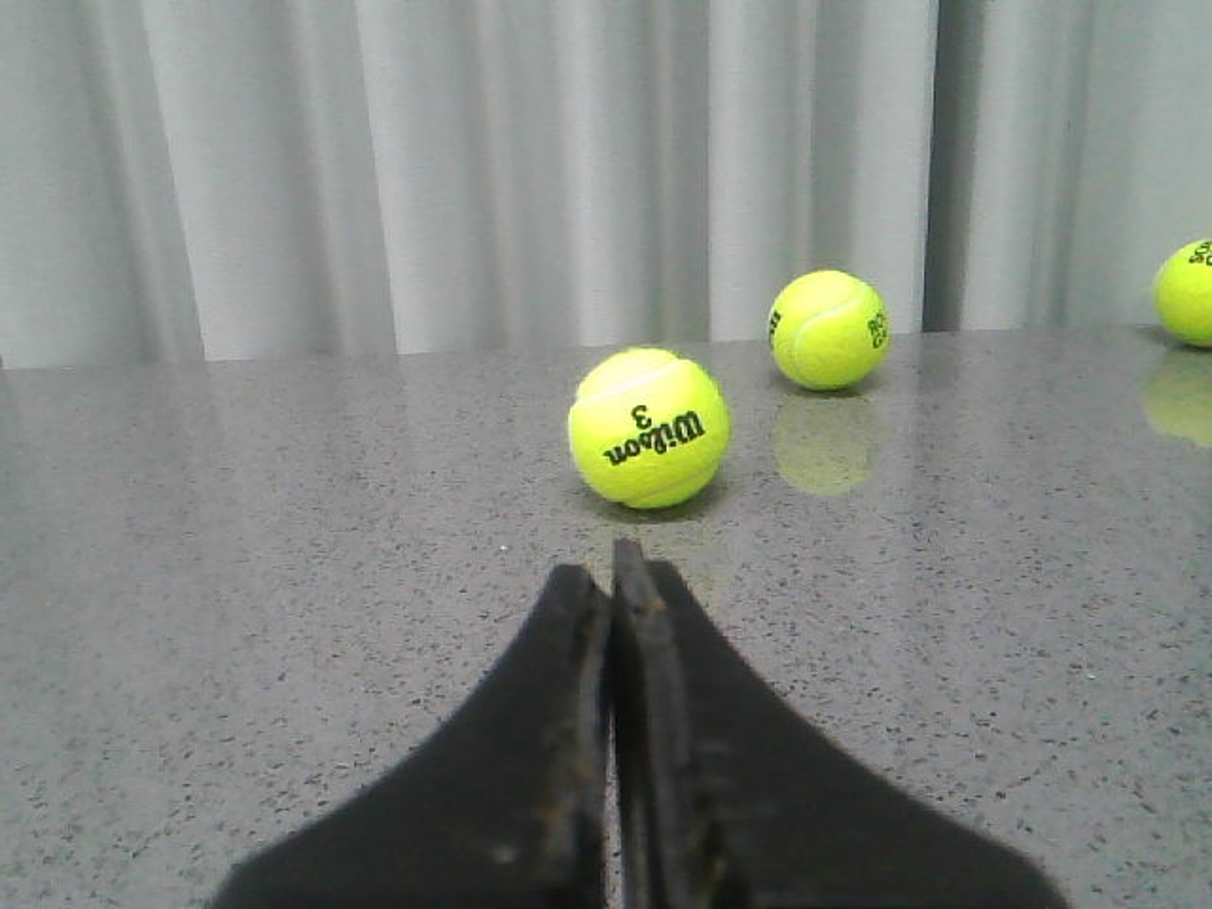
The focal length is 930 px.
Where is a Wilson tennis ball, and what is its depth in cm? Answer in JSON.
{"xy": [648, 428], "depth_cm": 36.5}
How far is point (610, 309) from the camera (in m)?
0.663
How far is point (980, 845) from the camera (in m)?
0.062
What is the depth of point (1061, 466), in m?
0.416
